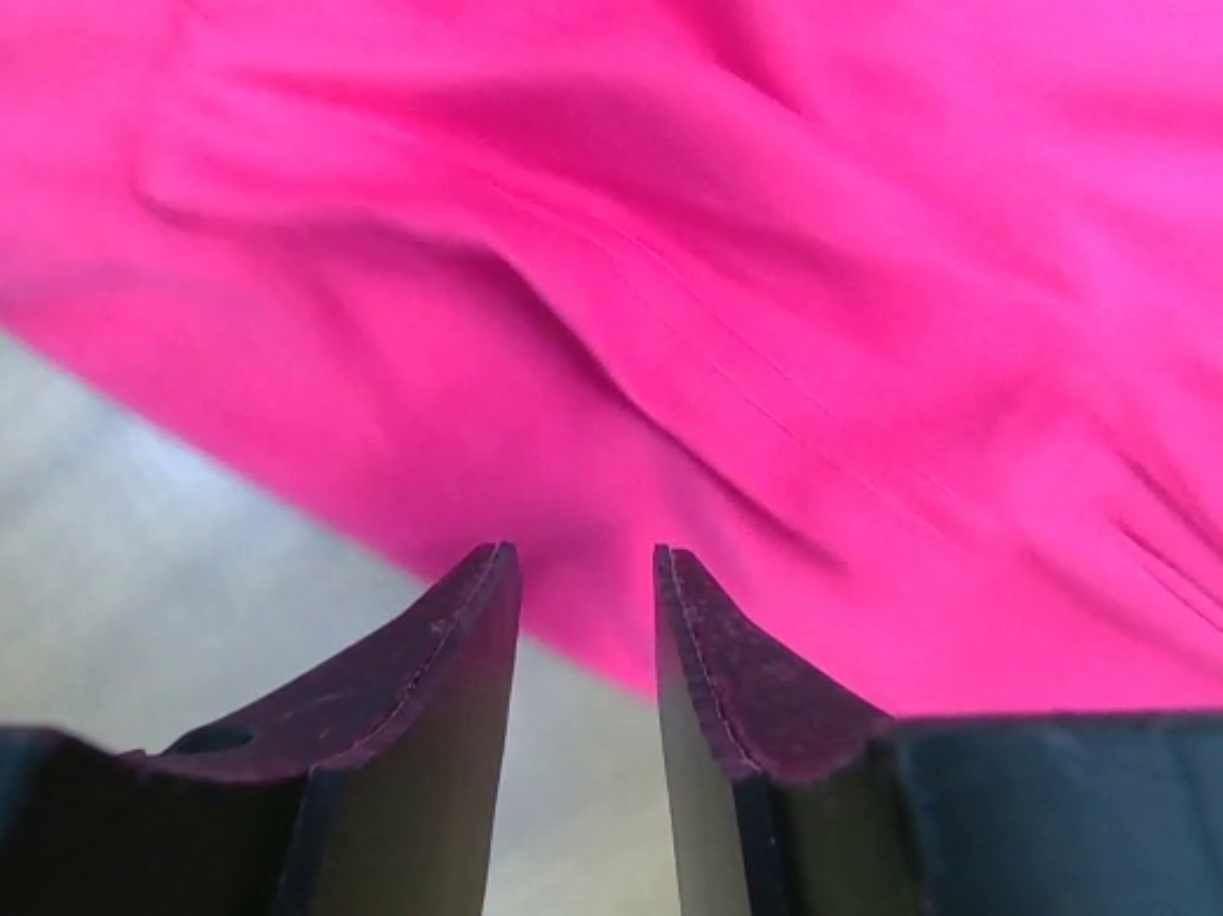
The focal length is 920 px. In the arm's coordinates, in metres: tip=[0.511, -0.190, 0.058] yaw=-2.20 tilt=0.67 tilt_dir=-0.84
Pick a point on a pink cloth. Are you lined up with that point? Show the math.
Pink cloth: at (881, 247)
Spot straight below the gripper: (564, 510)
Error right in the image ≈ 0.058 m
Error up in the image ≈ 0.050 m
Image right, in the arm's axes = (cos(yaw), sin(yaw)) = (cos(-2.20), sin(-2.20)) = (-0.589, -0.808)
Image up, in the arm's axes = (-sin(yaw), cos(yaw)) = (0.808, -0.589)
Move = error right * image right + error up * image up = 0.058 * (-0.589, -0.808) + 0.050 * (0.808, -0.589) = (0.006, -0.076) m
Goal = tip + move = (0.511, -0.190) + (0.006, -0.076) = (0.517, -0.266) m
Length of the move = sqrt(0.006^2 + (-0.076)^2) = 0.076 m
Lined up (within 0.02 m)? 0.076 >= 0.02, so no
